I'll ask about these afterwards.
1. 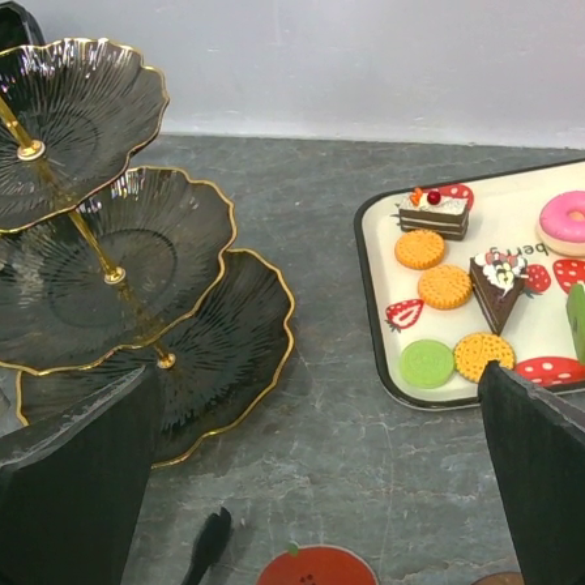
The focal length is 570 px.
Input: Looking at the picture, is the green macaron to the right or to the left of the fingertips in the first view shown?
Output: right
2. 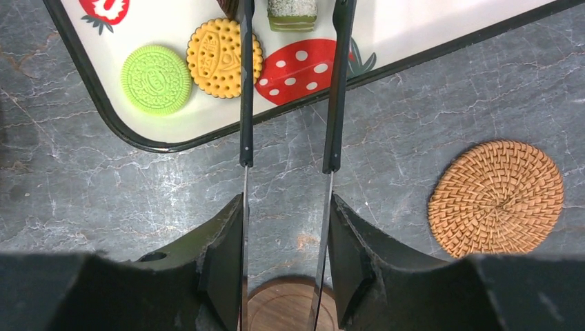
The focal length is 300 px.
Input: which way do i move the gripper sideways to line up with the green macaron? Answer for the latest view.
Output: left
